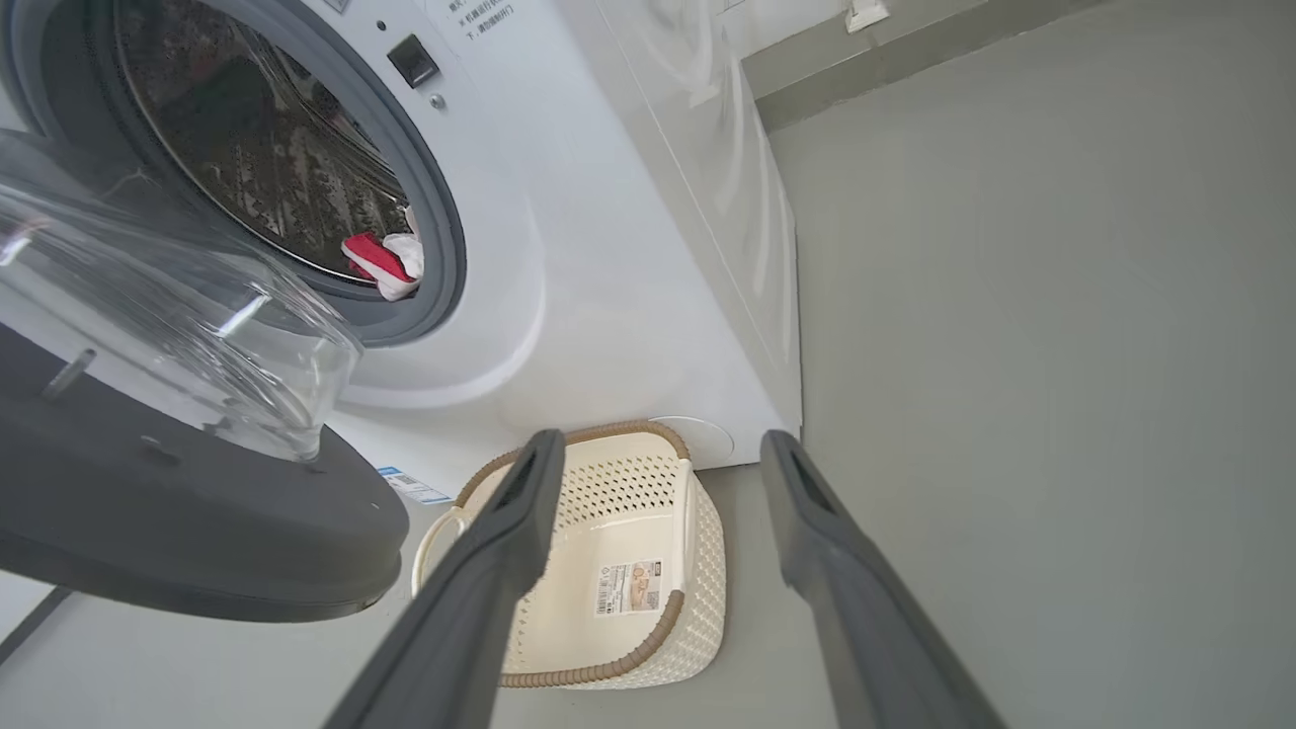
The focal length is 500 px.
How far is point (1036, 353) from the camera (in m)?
0.455
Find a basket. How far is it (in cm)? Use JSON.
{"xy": [619, 619], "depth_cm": 50.0}
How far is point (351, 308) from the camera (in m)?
0.501
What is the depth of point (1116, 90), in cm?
58.4
